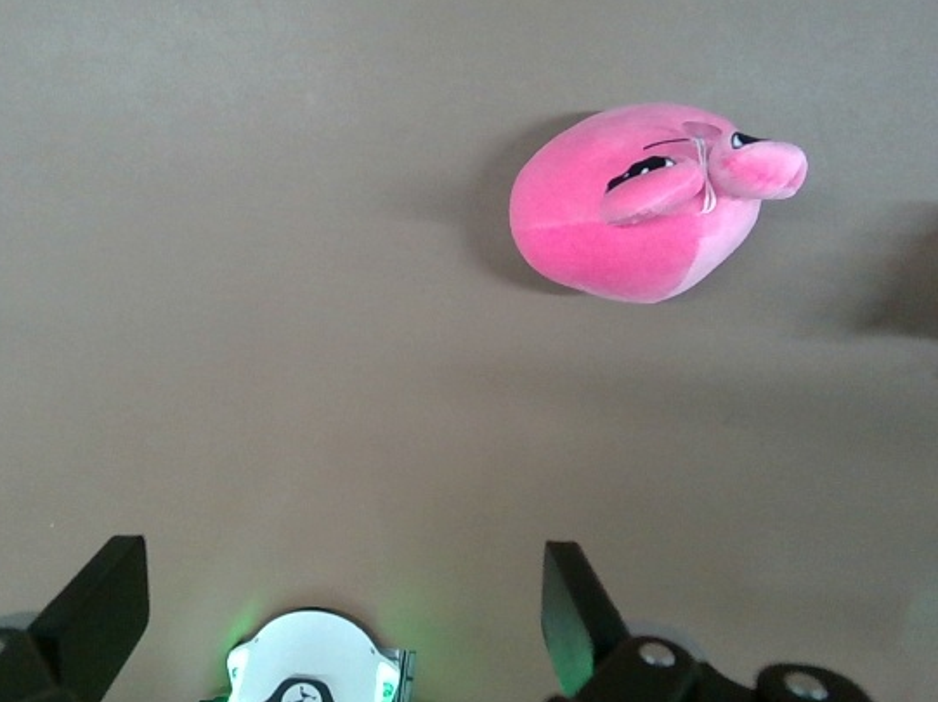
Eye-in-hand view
**Question:** Relative to my fingertips, how far to the side is the pink toy at (635, 201)? In millimetres, please.
**Answer:** right by 154

**Question:** Based on the wrist camera, what up or down move of the end effector aligns it with the pink toy at (635, 201)? In millimetres, please.
**Answer:** up by 117

**Question:** If we only count the gripper's forward direction, how far is the pink toy at (635, 201) from the fingertips? In millimetres, please.
**Answer:** 240

